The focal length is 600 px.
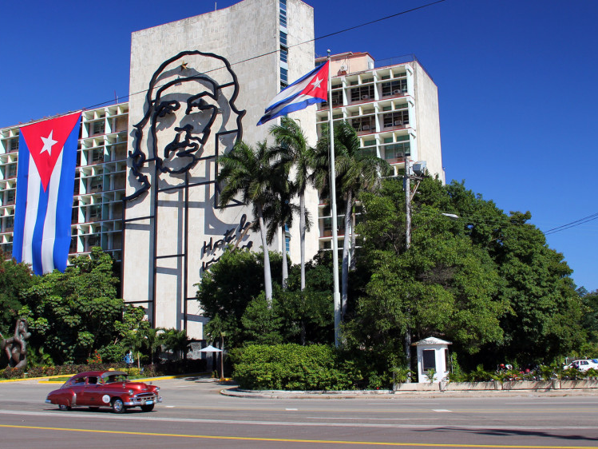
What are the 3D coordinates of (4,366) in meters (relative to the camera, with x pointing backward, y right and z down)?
(-55.79, -27.29, 13.13)

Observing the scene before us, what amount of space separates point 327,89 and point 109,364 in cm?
3271

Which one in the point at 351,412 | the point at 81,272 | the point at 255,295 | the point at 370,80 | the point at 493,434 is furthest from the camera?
the point at 370,80

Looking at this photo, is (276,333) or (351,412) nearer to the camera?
(351,412)

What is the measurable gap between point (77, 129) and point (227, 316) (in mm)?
36436

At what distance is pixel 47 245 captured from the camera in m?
66.9

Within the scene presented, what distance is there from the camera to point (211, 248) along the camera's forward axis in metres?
57.3

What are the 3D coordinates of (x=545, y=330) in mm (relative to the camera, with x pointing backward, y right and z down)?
(-40188, 16436, 7045)

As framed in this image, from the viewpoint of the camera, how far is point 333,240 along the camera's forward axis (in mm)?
31863

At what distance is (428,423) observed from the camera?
16601 millimetres

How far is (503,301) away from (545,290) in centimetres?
557

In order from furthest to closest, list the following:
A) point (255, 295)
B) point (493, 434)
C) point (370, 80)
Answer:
point (370, 80) > point (255, 295) > point (493, 434)

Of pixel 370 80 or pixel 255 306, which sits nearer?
pixel 255 306

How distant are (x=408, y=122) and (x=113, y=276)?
3938 cm

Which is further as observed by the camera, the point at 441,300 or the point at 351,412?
the point at 441,300

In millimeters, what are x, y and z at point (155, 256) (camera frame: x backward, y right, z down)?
(-61129, -14575, 3197)

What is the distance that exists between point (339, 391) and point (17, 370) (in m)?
31.0

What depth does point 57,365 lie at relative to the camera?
54.6m

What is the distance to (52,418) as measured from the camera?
19.8 meters

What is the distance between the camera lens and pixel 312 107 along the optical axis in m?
63.5

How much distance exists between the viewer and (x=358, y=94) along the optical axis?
74.8 meters

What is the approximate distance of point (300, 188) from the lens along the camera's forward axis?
3891 centimetres

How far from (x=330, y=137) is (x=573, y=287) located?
32179 mm
